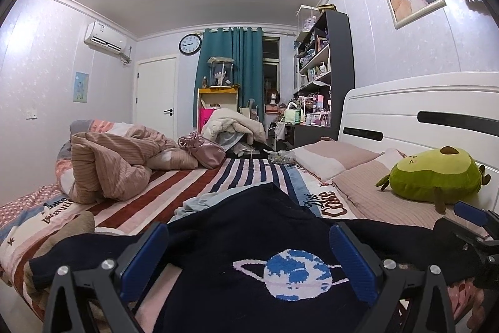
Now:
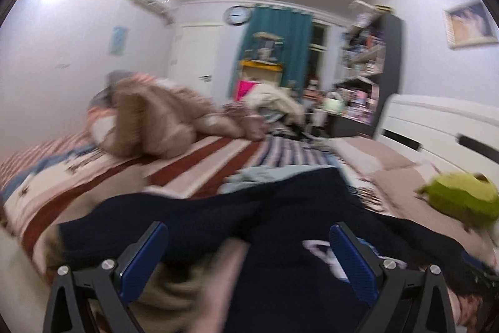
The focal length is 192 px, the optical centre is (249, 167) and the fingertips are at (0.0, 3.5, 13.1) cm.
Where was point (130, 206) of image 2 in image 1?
[81, 244]
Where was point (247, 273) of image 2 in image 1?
[176, 296]
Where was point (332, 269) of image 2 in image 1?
[267, 287]
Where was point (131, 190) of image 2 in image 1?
[80, 232]
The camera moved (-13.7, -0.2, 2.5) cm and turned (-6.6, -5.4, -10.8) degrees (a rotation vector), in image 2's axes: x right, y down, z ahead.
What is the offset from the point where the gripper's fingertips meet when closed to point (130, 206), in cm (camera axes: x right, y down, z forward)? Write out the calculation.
Same point in image 1: (81, 244)
Lens distortion: too large to triangulate
Estimated depth ~ 22.3 cm
Right of the camera ~ -16.3 cm
Down from the camera ~ 5.4 cm
Offset = (right, down, depth) - fingertips = (-16.3, 5.4, 22.3) - (0.0, 3.5, 13.1) = (-16.3, 1.9, 9.2) cm
Would the fingertips close on that exact spot? no
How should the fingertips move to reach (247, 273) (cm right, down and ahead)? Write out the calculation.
Same point in image 1: (176, 296)
Lens distortion: too large to triangulate
Estimated depth ~ 28.5 cm
Right of the camera ~ -0.3 cm
Down from the camera ~ 17.6 cm
Offset = (right, down, depth) - fingertips = (-0.3, 17.6, 28.5) - (0.0, 3.5, 13.1) = (-0.3, 14.1, 15.4) cm
Would the fingertips close on that exact spot? no
